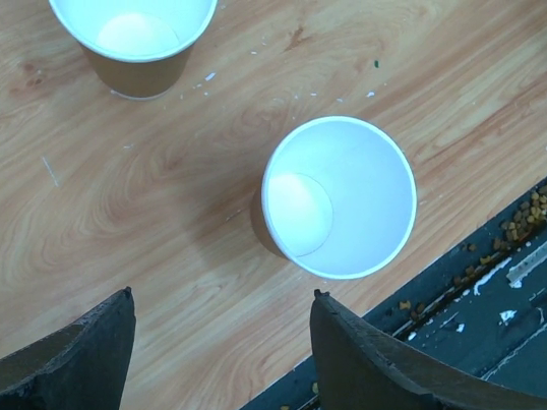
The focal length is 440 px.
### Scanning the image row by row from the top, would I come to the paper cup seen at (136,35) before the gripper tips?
Yes.

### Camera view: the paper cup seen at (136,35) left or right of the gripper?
It's left for the paper cup seen at (136,35).

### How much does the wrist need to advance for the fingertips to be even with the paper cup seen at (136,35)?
I'd say 232 mm.

